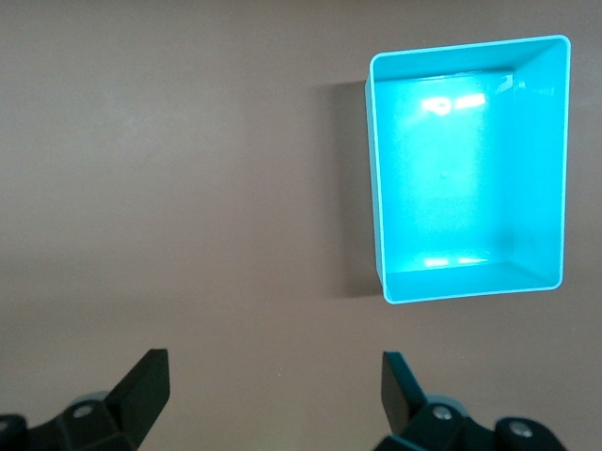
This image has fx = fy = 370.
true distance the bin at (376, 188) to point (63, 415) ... 17.1in
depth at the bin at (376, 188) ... 19.3in
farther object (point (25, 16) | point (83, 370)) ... Point (83, 370)
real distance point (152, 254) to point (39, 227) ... 7.4in
